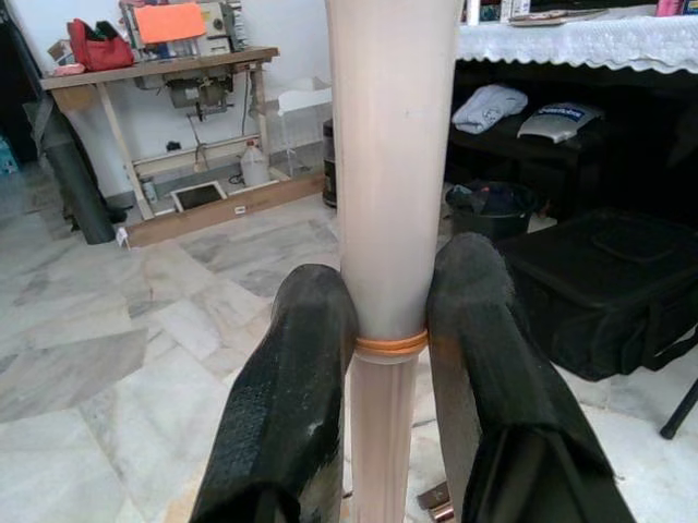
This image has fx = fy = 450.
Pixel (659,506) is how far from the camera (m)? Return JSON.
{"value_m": 0.841}
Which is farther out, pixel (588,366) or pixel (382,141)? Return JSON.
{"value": "pixel (588,366)"}
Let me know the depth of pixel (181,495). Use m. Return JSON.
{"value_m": 0.939}
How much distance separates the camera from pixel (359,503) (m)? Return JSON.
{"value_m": 0.147}
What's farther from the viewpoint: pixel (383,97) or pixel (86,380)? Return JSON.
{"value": "pixel (86,380)"}
